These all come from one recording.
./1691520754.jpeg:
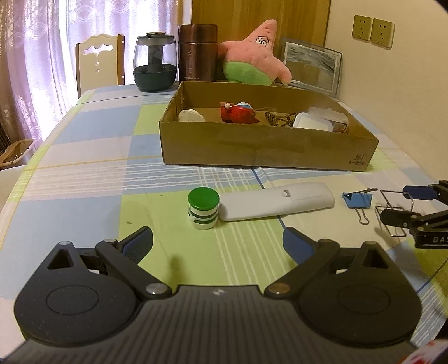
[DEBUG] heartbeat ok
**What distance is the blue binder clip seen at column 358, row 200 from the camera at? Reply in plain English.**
The estimated depth of the blue binder clip seen at column 358, row 200 from the camera is 229 millimetres.

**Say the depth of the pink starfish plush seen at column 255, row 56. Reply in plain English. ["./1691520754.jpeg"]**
In camera coordinates, the pink starfish plush seen at column 255, row 56 has a depth of 490 millimetres.

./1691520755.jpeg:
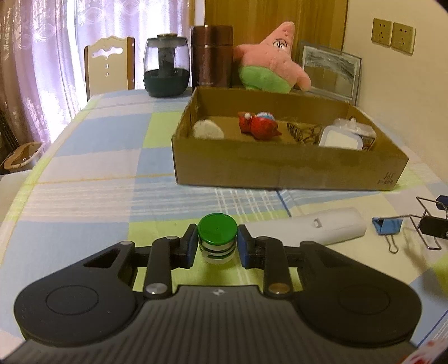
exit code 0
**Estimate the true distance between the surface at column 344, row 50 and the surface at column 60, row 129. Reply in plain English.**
Taking depth into account, the surface at column 344, row 50 and the surface at column 60, row 129 are 1875 millimetres apart.

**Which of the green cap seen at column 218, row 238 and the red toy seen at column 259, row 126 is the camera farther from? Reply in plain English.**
Of the green cap seen at column 218, row 238 and the red toy seen at column 259, row 126, the one sitting further away is the red toy.

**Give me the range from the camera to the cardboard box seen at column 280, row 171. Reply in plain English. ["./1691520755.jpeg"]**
Seen from the camera, the cardboard box seen at column 280, row 171 lies at a depth of 232 millimetres.

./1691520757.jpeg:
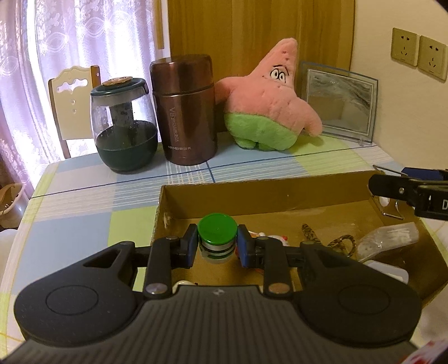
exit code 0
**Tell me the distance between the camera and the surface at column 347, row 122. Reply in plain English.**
The surface at column 347, row 122 appears at a camera distance of 439 millimetres.

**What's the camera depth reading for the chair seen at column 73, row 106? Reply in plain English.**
The camera's distance to the chair seen at column 73, row 106 comes out to 829 millimetres.

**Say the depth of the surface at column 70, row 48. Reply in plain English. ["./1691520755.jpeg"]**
The z-distance from the camera to the surface at column 70, row 48 is 941 millimetres.

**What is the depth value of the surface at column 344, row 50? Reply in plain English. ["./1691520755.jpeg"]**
The distance from the camera to the surface at column 344, row 50 is 551 millimetres.

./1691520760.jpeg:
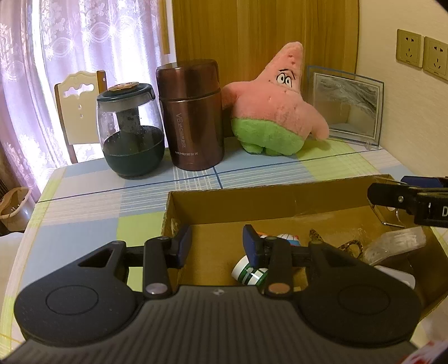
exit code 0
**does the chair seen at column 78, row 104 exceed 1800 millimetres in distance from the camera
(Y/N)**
N.

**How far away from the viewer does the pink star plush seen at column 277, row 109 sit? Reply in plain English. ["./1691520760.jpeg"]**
The camera's distance to the pink star plush seen at column 277, row 109 comes out to 339 millimetres.

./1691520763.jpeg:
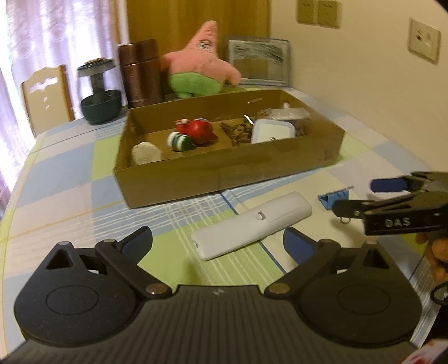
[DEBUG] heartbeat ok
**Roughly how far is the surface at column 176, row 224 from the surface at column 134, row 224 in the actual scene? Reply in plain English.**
A straight line from the surface at column 176, row 224 to the surface at column 134, row 224 would be 52 millimetres long.

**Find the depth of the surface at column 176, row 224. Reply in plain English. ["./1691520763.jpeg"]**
The depth of the surface at column 176, row 224 is 240 millimetres.

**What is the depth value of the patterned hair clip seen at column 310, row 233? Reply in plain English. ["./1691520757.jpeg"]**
The patterned hair clip seen at column 310, row 233 is at a depth of 242 millimetres.

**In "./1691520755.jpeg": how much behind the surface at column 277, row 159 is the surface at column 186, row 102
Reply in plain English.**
From the camera, the surface at column 186, row 102 is more distant than the surface at column 277, row 159 by 260 millimetres.

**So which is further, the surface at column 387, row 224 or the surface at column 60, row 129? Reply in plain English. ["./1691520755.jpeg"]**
Between the surface at column 60, row 129 and the surface at column 387, row 224, the one that lies farther from the camera is the surface at column 60, row 129.

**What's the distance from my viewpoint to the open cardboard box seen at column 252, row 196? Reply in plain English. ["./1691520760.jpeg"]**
The range from the camera to the open cardboard box seen at column 252, row 196 is 256 millimetres.

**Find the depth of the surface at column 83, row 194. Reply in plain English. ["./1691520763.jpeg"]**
The surface at column 83, row 194 has a depth from the camera of 275 millimetres.

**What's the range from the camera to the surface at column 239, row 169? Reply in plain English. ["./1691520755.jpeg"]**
The distance between the lens and the surface at column 239, row 169 is 233 millimetres.

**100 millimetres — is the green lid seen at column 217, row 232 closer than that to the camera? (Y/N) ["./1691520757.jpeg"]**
N.

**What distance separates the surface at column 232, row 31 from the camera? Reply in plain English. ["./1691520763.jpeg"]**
From where the picture was taken, the surface at column 232, row 31 is about 576 millimetres away.

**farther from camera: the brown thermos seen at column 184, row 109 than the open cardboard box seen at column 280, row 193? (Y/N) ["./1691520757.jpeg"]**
Y.

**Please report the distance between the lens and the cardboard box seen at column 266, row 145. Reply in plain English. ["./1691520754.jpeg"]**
Seen from the camera, the cardboard box seen at column 266, row 145 lies at a depth of 265 millimetres.

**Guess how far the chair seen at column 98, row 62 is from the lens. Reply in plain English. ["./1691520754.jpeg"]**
Relative to the camera, the chair seen at column 98, row 62 sits at a depth of 934 millimetres.

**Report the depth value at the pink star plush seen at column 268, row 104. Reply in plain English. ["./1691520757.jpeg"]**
Relative to the camera, the pink star plush seen at column 268, row 104 sits at a depth of 341 millimetres.

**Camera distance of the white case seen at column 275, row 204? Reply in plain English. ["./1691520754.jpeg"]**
The white case seen at column 275, row 204 appears at a camera distance of 223 millimetres.

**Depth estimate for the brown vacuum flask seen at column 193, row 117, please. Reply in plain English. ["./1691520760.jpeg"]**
The brown vacuum flask seen at column 193, row 117 appears at a camera distance of 337 millimetres.

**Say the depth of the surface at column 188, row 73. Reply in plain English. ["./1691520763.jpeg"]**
From where the picture was taken, the surface at column 188, row 73 is about 496 millimetres away.

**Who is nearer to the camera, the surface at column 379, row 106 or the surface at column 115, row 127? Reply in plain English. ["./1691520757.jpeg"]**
Of the surface at column 379, row 106 and the surface at column 115, row 127, the one in front from the camera's view is the surface at column 115, row 127.

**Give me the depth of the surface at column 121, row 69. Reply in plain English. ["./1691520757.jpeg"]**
The camera's distance to the surface at column 121, row 69 comes out to 1011 millimetres.

